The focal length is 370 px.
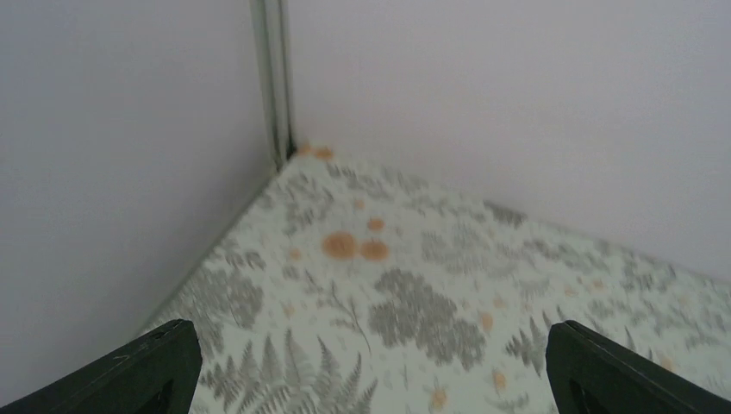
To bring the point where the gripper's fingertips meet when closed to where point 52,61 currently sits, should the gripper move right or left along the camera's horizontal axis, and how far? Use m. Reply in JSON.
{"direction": "left", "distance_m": 0.196}

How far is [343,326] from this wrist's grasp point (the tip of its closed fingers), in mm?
287

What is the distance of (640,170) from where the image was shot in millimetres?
393

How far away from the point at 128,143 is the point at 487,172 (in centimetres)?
38.7

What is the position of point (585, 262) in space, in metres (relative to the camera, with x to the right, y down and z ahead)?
(0.264, 0.069, 0.448)

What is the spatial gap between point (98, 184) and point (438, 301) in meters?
0.33

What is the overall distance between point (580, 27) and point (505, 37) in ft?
0.20

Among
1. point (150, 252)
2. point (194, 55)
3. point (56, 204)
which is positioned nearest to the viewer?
point (56, 204)

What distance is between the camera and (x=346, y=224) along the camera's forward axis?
17.85 inches

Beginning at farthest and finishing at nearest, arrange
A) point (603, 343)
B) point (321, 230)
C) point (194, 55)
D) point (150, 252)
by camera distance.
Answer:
1. point (321, 230)
2. point (150, 252)
3. point (194, 55)
4. point (603, 343)

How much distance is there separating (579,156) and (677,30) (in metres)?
0.14

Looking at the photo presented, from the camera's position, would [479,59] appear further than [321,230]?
No

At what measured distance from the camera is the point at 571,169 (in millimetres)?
425

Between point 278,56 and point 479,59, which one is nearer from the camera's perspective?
point 479,59

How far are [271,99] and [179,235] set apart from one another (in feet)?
0.67

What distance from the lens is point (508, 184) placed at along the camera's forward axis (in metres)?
0.47

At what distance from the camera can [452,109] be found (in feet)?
1.40

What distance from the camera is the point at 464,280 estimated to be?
41.6 centimetres

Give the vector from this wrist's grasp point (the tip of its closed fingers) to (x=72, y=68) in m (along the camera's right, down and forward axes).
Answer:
(-0.193, -0.124, 0.145)

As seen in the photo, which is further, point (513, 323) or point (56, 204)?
point (513, 323)

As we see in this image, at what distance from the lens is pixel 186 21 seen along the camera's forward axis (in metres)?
0.31

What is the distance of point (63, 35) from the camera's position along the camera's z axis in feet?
0.75

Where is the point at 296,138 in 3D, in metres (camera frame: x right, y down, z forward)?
(-0.106, -0.100, 0.557)

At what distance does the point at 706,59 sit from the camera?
1.001 ft

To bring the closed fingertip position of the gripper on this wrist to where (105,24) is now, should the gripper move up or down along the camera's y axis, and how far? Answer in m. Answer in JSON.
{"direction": "up", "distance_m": 0.157}

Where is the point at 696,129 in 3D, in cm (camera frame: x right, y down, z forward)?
(30.8, -7.1, 34.4)

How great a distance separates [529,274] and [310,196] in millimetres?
280
